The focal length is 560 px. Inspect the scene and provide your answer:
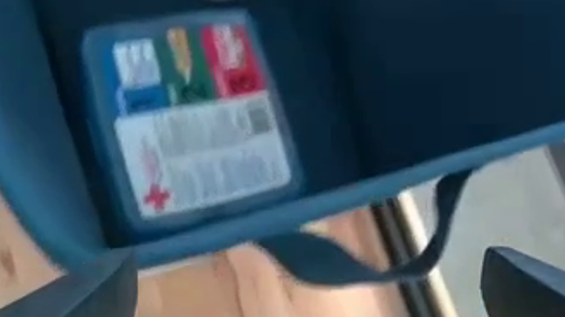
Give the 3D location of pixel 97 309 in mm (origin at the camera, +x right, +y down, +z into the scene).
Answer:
(-28, 23, 84)

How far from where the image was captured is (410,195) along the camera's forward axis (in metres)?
0.47

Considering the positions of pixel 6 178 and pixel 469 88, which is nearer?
pixel 6 178

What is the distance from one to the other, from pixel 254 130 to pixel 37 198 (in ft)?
0.83

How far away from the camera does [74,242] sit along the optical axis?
16.3 centimetres

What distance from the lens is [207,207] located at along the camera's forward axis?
1.234 feet

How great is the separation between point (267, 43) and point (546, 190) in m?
1.43

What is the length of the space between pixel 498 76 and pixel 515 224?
1.38m

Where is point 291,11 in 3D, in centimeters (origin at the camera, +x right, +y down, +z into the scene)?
(0.8, -11.9, 46.2)

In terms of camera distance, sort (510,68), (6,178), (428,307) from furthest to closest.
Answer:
(428,307)
(510,68)
(6,178)

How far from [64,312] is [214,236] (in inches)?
3.71

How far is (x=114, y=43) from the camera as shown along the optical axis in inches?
15.53

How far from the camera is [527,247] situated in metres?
1.55

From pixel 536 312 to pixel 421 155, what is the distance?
28.8cm

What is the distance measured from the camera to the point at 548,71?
286mm

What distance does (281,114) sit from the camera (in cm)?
41.8

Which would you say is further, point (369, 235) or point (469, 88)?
point (369, 235)

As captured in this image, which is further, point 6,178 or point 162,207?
point 162,207

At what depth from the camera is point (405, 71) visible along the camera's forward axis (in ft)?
1.23

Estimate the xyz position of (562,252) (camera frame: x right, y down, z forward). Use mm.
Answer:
(791, 266, 1577)

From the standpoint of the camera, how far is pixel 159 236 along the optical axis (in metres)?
0.36

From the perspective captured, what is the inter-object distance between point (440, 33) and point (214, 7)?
19.0 centimetres

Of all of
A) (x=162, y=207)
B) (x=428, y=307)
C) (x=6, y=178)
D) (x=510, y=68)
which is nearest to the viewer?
(x=6, y=178)
